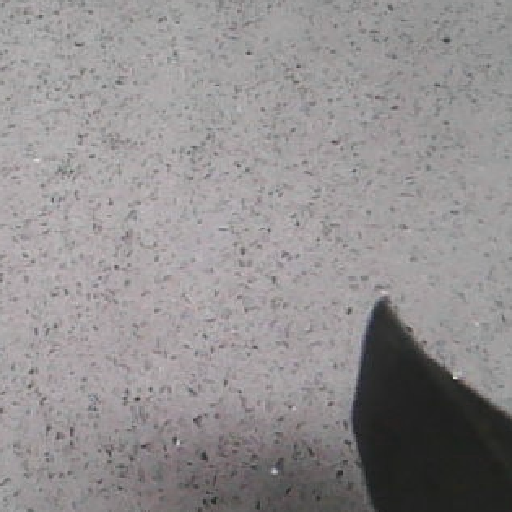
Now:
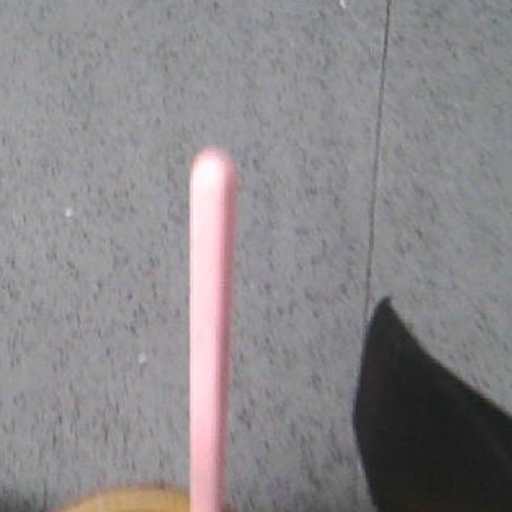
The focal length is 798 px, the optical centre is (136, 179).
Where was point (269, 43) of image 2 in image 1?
out of view
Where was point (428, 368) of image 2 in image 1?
on the gripper
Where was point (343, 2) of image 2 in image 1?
out of view
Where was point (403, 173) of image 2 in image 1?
out of view
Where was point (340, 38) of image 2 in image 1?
out of view
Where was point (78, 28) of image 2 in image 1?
out of view
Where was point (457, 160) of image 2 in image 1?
out of view
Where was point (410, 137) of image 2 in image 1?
out of view
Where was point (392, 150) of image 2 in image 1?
out of view
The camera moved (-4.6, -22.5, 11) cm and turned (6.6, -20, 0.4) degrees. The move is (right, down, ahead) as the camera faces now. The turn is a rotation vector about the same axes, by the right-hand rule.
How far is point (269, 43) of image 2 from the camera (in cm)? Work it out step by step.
In image 1: out of view, so can't triangulate
Depth ≈ 45.9 cm
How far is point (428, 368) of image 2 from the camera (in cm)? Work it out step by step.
In image 1: it moves with the camera, so can't triangulate
Depth ≈ 9.9 cm
